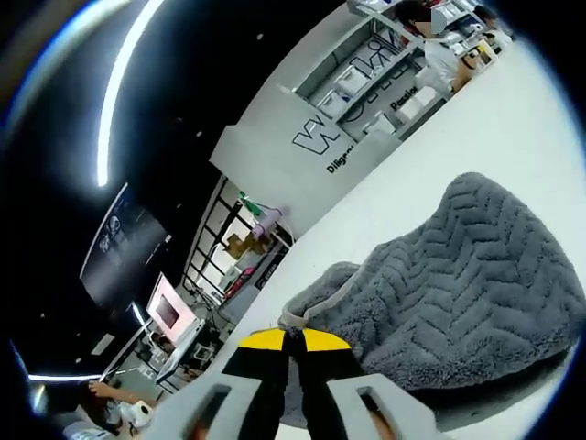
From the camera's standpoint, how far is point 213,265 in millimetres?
5275

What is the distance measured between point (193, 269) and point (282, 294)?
6012mm

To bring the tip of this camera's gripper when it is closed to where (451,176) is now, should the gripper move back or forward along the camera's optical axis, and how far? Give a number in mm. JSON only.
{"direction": "forward", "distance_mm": 107}

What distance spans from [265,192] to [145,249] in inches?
97.55

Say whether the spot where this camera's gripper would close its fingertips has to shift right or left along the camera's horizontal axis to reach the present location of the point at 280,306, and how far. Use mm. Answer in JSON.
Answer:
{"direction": "left", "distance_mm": 50}

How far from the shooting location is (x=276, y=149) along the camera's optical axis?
2619 millimetres

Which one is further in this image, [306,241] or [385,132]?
[385,132]

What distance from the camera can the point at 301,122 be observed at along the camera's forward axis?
2.341 m

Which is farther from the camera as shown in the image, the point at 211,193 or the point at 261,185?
the point at 211,193

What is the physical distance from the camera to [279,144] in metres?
2.573

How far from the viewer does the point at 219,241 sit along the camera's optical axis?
4.726m

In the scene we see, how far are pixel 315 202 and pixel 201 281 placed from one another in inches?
190.16

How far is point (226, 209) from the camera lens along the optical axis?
13.668 feet

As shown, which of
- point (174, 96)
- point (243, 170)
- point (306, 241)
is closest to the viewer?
point (306, 241)

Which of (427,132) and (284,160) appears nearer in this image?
(427,132)

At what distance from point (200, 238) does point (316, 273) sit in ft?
17.140

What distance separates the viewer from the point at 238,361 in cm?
6.9

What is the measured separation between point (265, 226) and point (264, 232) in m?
0.073

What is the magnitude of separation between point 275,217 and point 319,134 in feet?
4.244

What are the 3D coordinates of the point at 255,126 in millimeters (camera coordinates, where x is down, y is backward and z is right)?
(-1648, -2542, -584)

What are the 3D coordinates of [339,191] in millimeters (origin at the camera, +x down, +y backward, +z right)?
(-641, -2646, 631)

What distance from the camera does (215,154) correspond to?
9.519 ft

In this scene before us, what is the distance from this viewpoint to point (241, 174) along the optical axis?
115.78 inches

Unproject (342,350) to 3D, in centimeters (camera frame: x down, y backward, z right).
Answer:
(5.4, -7.9, 2.3)

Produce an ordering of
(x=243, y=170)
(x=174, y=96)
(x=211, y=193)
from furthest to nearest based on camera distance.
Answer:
(x=211, y=193), (x=243, y=170), (x=174, y=96)

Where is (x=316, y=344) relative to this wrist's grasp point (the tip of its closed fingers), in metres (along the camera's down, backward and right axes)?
(-0.001, 0.041, 0.000)

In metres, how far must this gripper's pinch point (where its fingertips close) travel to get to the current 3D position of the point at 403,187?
0.404
